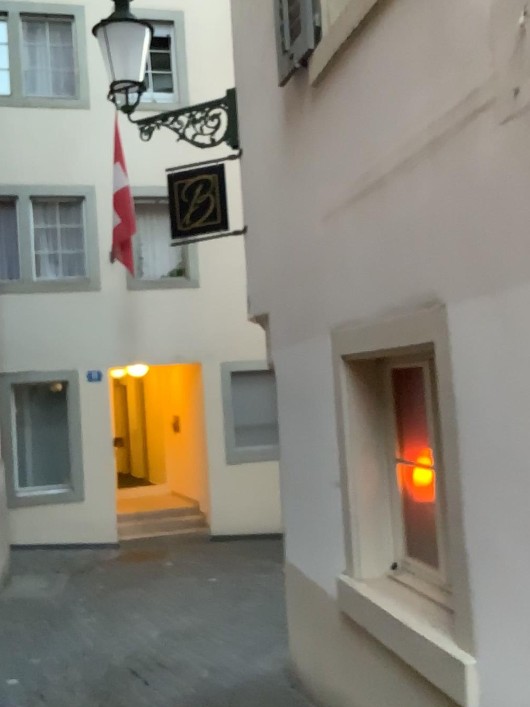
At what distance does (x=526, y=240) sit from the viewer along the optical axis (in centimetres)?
239

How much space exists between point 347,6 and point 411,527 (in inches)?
91.7

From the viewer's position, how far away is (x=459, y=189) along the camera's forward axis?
2.78 metres

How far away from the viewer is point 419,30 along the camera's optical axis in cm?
303

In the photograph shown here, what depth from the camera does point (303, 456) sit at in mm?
4697

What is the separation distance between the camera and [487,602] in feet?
8.98

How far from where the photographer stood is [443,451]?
303cm

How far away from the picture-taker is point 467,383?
111 inches

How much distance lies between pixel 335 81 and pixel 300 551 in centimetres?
251

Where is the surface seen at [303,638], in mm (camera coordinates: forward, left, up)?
(4882, -219, -1605)

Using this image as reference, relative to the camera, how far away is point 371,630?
3.69m

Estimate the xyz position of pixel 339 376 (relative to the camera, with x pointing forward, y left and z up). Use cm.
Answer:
(430, -37, -11)

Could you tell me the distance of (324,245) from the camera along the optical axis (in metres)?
4.22

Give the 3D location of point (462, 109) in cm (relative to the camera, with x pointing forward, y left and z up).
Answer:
(270, -62, 77)
